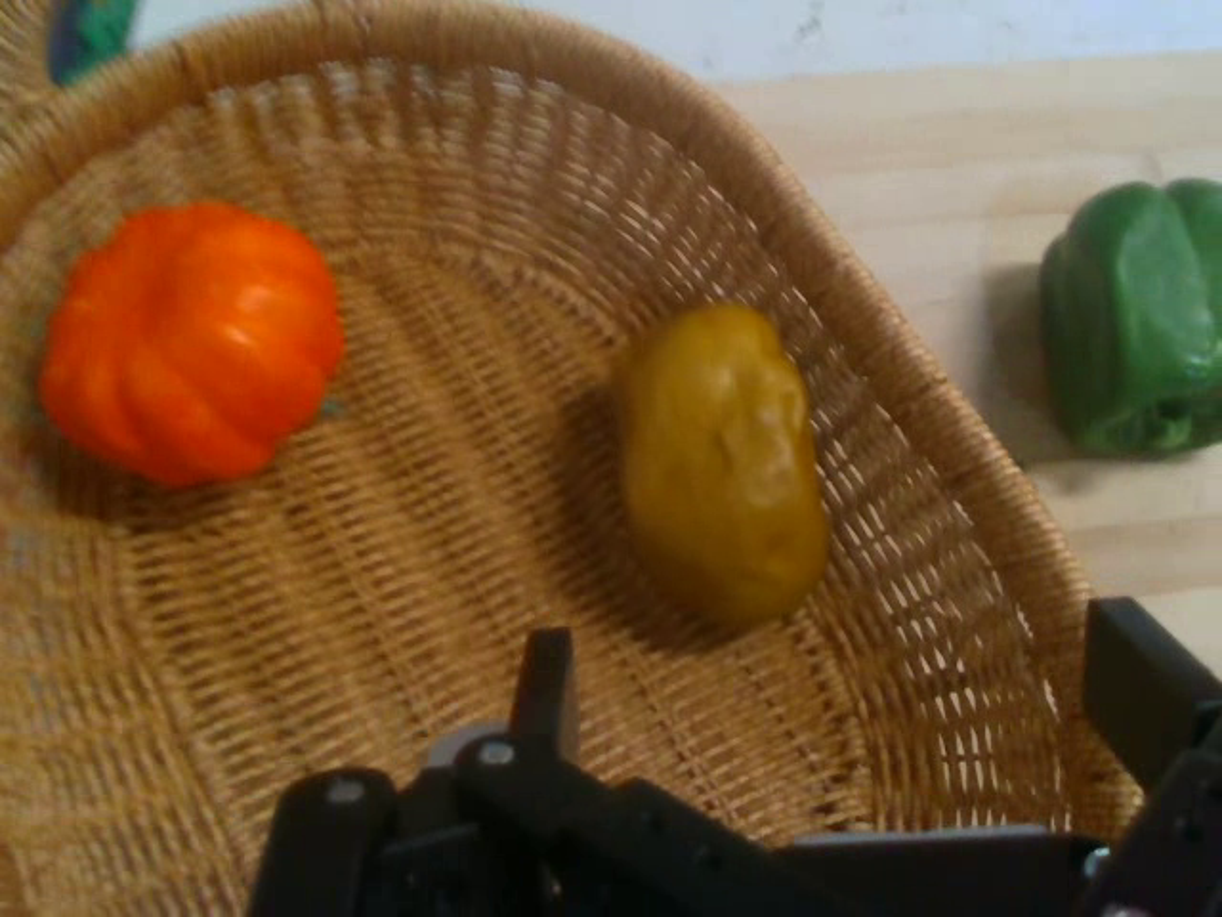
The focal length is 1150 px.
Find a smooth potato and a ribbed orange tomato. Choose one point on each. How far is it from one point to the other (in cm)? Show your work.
Smooth potato: at (724, 467), depth: about 31.3 cm
Ribbed orange tomato: at (186, 341), depth: about 30.7 cm
Difference across the image: about 14.7 cm
Depth difference = 31.3 - 30.7 = 0.6 cm
Straight-line distance = sqrt(difference across the image^2 + depth difference^2) = sqrt(14.7^2 + 0.6^2) = 14.7 cm
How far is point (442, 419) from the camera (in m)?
0.370
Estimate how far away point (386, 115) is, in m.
0.386
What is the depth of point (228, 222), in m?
0.325
